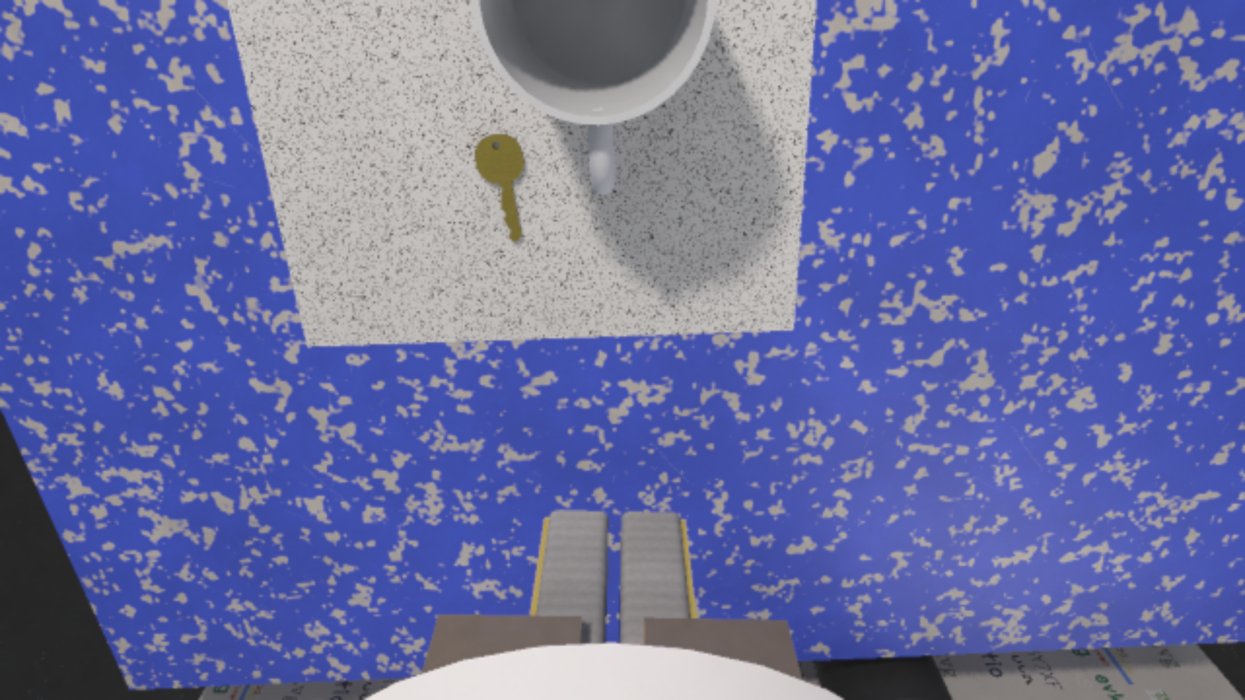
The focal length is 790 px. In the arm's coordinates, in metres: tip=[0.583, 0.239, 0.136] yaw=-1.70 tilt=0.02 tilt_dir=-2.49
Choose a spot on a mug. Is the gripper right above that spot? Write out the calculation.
Mug: pixel (594, 59)
Where the gripper would land: (614, 185)
Error right in the picture ~ -0.011 m
Error up in the picture ~ 0.046 m
Picture right, in the arm's axes = (cos(yaw), sin(yaw)) = (cos(-1.70), sin(-1.70)) = (-0.129, -0.992)
Picture up, in the arm's axes = (-sin(yaw), cos(yaw)) = (0.992, -0.129)
Move = error right * picture right + error up * picture up = -0.011 * (-0.129, -0.992) + 0.046 * (0.992, -0.129) = (0.047, 0.005) m
New position = tip + move = (0.583, 0.239) + (0.047, 0.005) = (0.630, 0.244) m
Length of the move = sqrt(0.047**2 + 0.005**2) = 0.047 m
Lined up (within 0.02 m)? 0.047 >= 0.02, so no
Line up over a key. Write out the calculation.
Key: pixel (502, 174)
Where the gripper would land: (614, 185)
Error right in the picture ~ -0.056 m
Error up in the picture ~ -0.009 m
Picture right, in the arm's axes = (cos(yaw), sin(yaw)) = (cos(-1.70), sin(-1.70)) = (-0.129, -0.992)
Picture up, in the arm's axes = (-sin(yaw), cos(yaw)) = (0.992, -0.129)
Move = error right * picture right + error up * picture up = -0.056 * (-0.129, -0.992) + (-0.009) * (0.992, -0.129) = (-0.002, 0.057) m
New position = tip + move = (0.583, 0.239) + (-0.002, 0.057) = (0.581, 0.296) m
Length of the move = sqrt((-0.002)**2 + 0.057**2) = 0.057 m
Lined up before moving (within 0.02 m)? 0.057 >= 0.02, so no
